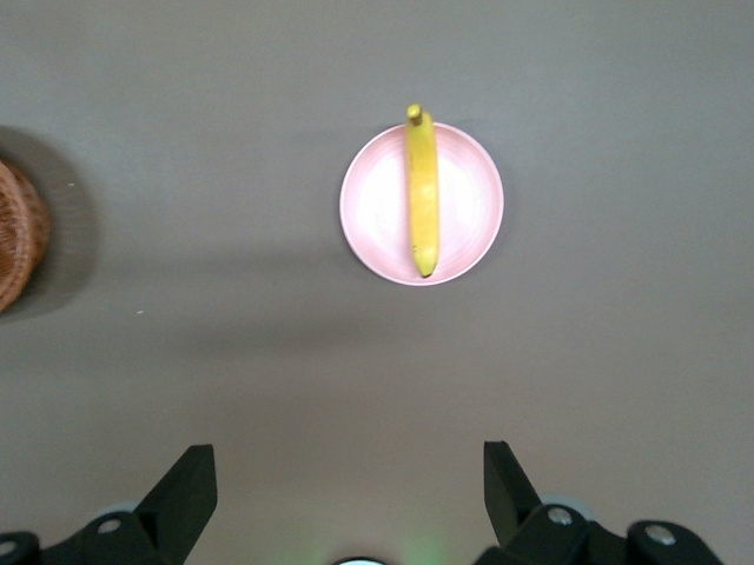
Operator: Looking at this photo, what's the depth of the pink plate?
A: 56.3 centimeters
B: 116.3 centimeters
Robot: A
Operator: will need to grip the long yellow banana, how wide is it
A: 13.0 centimeters
B: 6.6 centimeters
C: 3.4 centimeters
D: 25.6 centimeters
Robot: C
Operator: How long would the long yellow banana be if I held it up to a ruler?
A: 10.0 centimeters
B: 19.0 centimeters
Robot: B
